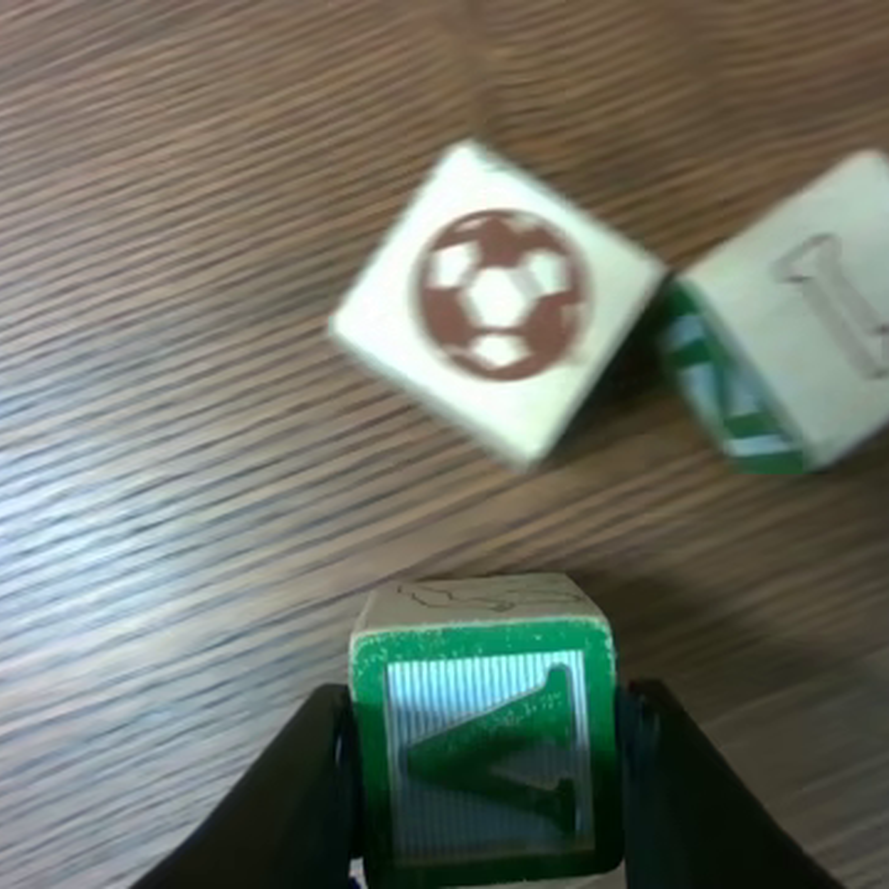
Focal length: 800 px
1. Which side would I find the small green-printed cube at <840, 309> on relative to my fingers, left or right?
Should be right.
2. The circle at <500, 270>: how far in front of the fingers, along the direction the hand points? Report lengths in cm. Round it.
Something like 3 centimetres.
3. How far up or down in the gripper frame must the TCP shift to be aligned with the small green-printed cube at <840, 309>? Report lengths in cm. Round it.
4 centimetres up in the tool frame.
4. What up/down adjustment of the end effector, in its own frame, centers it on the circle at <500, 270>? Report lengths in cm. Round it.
Move the gripper 5 centimetres up.
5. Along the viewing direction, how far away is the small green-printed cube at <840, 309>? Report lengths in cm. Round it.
Roughly 10 centimetres.
